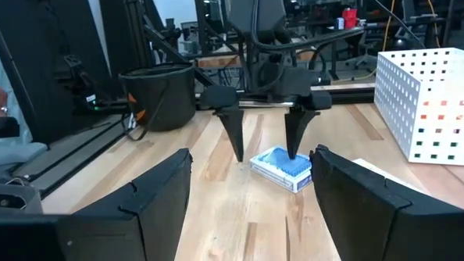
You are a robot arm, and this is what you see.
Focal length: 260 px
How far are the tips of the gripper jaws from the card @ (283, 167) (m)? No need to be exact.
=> Around 0.27 m
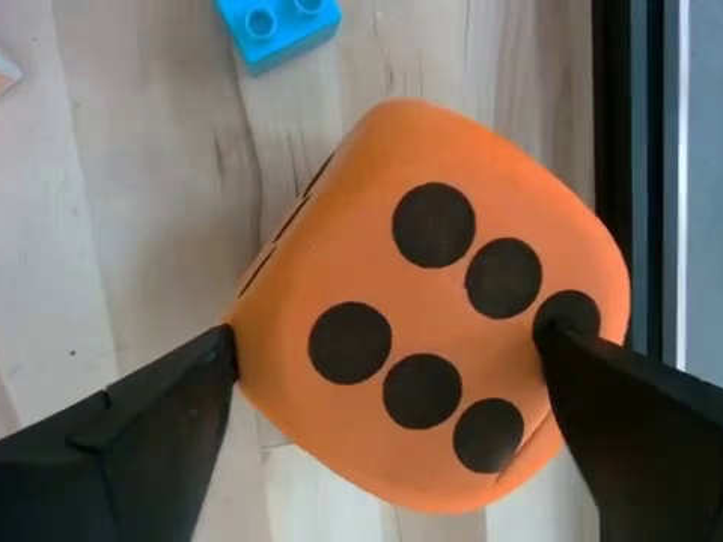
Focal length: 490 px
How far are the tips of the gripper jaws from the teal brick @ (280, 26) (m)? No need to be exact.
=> Around 0.09 m
